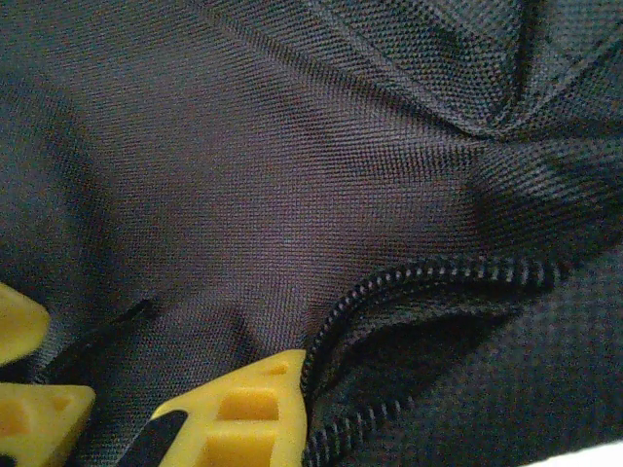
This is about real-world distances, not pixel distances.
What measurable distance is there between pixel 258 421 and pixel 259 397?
0.035ft

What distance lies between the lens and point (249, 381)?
0.074 meters

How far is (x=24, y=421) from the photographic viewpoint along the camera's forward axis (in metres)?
0.078

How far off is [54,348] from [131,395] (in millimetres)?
43

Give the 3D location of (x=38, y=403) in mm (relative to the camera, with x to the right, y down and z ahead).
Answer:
(-59, 37, 82)

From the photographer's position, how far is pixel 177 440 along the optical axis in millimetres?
56

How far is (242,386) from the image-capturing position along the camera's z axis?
72 mm

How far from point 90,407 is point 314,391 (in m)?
0.059

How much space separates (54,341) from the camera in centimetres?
13.3

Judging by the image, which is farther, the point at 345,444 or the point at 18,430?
the point at 18,430

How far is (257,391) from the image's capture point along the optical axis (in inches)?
2.82

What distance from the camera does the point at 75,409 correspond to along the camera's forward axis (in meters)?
0.087

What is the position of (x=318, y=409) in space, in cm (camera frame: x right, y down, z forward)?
(0.2, 3.1, 6.5)

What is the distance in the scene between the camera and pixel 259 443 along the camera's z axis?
59mm

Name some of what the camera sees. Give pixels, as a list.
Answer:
- parted zip (389, 282)
